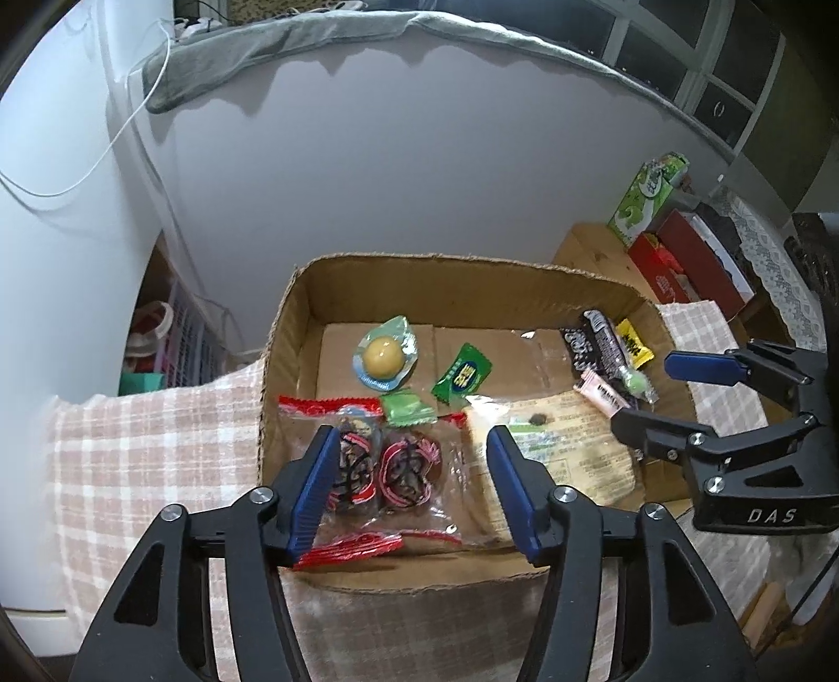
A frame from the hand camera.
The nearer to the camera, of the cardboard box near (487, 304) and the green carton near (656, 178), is the cardboard box.
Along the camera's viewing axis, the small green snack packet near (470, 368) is 8.3 inches out.
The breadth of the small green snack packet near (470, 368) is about 0.9 inches.
